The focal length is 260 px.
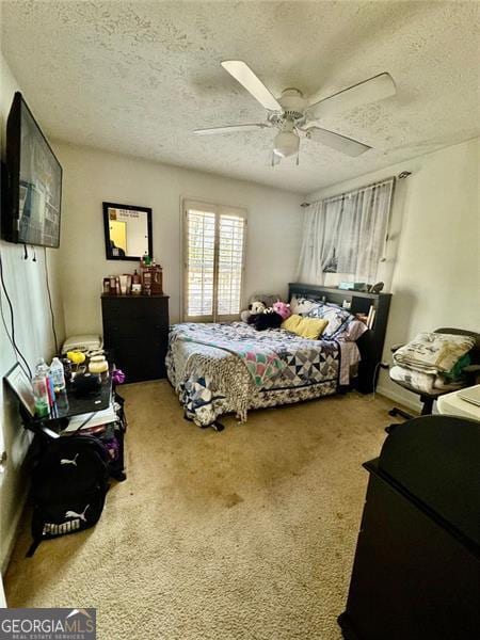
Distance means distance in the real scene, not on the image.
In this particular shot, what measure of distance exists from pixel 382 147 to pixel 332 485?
298 centimetres

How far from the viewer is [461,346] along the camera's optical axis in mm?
2084

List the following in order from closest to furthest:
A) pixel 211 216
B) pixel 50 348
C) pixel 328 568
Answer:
1. pixel 328 568
2. pixel 50 348
3. pixel 211 216

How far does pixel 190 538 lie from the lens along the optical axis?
1360 mm

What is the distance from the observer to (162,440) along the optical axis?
2105 mm

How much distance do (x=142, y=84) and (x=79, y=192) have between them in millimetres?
1591

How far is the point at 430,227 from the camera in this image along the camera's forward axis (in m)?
2.59

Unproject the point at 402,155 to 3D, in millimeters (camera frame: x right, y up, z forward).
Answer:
(1660, 1682, 2641)

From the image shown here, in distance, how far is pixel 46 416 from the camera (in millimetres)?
1403

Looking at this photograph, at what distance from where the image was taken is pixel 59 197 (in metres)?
2.13

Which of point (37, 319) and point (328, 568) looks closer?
point (328, 568)

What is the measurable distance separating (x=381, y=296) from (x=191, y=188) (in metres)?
2.68

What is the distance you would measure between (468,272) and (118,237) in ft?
11.9

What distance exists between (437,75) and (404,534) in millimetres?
2332

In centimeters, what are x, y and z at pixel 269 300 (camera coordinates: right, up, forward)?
(46, 31, 406)

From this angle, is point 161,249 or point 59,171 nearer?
point 59,171

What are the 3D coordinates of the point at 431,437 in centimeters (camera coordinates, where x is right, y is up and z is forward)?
(51, -31, 69)

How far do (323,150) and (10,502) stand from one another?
3549 mm

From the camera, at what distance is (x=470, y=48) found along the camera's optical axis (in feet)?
4.40

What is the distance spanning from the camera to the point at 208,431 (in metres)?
2.23

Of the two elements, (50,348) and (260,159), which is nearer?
(50,348)

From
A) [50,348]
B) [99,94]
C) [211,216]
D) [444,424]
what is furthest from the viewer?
[211,216]

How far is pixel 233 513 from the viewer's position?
1.51m
